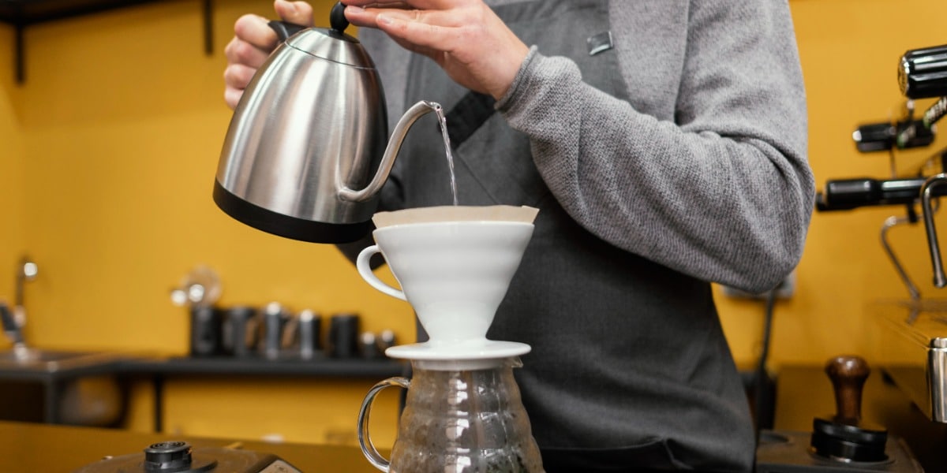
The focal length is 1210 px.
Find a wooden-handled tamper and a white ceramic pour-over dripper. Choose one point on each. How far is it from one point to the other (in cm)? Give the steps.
Wooden-handled tamper: at (847, 417), depth ~ 106.1 cm
White ceramic pour-over dripper: at (451, 278), depth ~ 86.2 cm
Offset in the image plane ~ 36.8 cm
Depth offset = 106.1 - 86.2 = 19.9 cm
Total distance = sqrt(offset in the image plane**2 + depth offset**2) = sqrt(36.8**2 + 19.9**2) = 41.8 cm
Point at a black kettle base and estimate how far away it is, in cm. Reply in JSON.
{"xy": [286, 221], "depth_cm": 100.0}
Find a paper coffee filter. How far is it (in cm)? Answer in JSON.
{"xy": [456, 214], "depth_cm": 84.3}
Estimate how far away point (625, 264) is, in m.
1.189
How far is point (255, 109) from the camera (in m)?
1.035
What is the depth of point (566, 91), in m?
0.970
